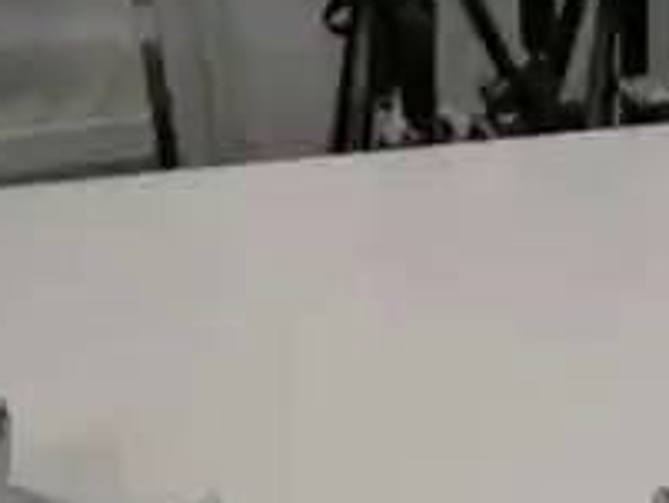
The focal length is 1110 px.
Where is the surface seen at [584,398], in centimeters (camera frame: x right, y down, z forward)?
(8.9, 5.2, 38.4)

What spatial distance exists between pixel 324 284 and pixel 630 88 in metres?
0.842

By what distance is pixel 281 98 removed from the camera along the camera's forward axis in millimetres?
1614

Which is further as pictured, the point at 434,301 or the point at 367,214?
the point at 367,214

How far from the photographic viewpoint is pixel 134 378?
17.33 inches

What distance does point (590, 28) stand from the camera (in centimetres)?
124.2

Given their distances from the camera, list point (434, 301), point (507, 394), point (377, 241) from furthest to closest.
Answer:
point (377, 241) → point (434, 301) → point (507, 394)

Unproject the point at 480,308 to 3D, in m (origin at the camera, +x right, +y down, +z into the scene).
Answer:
(0.062, 0.024, 0.461)

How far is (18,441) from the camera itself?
406 mm

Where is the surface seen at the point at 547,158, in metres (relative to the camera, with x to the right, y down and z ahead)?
(0.124, -0.053, 0.633)

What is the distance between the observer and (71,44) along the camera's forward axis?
1408mm

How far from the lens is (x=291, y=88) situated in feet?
5.292

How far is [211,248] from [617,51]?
80.2 centimetres

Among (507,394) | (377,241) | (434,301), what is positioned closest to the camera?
(507,394)

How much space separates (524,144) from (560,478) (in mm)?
353

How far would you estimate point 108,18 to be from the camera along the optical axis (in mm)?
1406

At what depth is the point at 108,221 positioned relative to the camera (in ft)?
2.030

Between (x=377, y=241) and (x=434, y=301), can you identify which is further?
(x=377, y=241)

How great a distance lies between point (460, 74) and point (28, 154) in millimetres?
586

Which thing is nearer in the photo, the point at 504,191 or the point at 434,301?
the point at 434,301

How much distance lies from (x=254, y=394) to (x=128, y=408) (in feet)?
0.155

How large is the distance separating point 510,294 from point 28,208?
0.321 metres

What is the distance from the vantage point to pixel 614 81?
3.993ft
